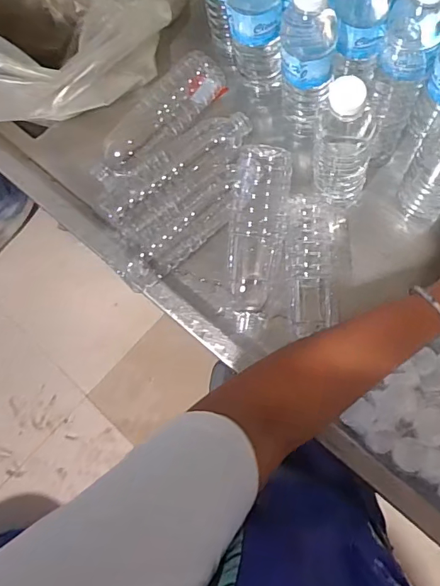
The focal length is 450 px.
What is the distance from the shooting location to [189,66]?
56.7 centimetres

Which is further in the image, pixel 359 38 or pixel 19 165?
pixel 19 165

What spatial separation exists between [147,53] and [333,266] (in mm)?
373

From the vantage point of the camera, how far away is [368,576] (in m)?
0.311

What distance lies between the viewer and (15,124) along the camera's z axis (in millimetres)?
632

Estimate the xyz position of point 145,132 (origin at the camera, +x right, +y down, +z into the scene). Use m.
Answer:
(-0.092, -0.213, 0.590)

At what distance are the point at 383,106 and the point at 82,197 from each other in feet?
1.304

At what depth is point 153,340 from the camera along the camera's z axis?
142.8 centimetres

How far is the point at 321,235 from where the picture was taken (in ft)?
1.717

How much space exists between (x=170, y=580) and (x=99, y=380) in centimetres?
126.7

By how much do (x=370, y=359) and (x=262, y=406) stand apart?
3.78 inches

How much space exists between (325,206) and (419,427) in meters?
0.266

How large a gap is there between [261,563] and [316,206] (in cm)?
36.7

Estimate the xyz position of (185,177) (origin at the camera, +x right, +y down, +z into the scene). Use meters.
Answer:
(-0.038, -0.147, 0.558)

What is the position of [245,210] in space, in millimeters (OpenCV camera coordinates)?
(32, -95, 496)

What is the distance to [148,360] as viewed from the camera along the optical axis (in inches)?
55.83

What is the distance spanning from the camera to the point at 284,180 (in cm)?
49.8

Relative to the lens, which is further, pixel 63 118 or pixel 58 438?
pixel 58 438

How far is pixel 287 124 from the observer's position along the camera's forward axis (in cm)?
56.6

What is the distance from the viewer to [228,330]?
0.526m

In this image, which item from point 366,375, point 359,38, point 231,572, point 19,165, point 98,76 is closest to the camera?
point 231,572

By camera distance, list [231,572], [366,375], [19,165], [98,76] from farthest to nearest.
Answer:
1. [19,165]
2. [98,76]
3. [366,375]
4. [231,572]

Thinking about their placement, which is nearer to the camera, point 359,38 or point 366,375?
point 366,375
